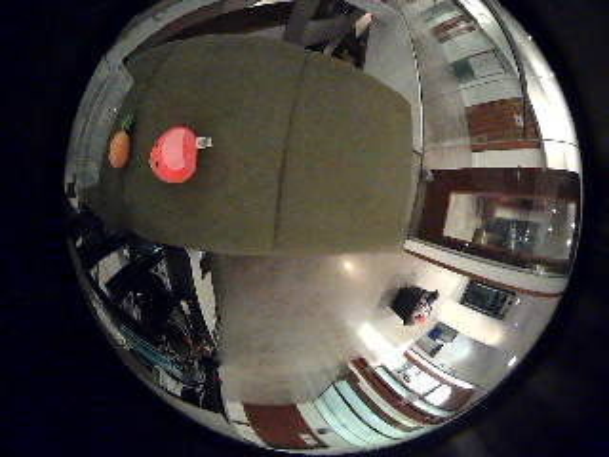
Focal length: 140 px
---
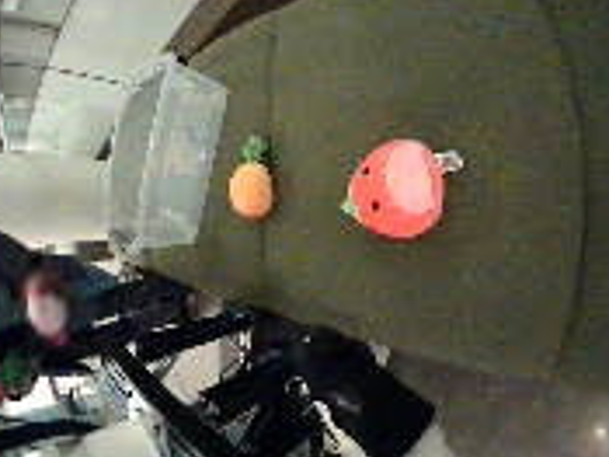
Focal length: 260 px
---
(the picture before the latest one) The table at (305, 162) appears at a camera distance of 406 millimetres.
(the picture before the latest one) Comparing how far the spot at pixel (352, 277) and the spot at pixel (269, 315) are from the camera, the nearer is the spot at pixel (269, 315).
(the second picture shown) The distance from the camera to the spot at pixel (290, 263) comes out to 510 millimetres.
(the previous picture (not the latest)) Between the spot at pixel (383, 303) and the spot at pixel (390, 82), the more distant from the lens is the spot at pixel (390, 82).
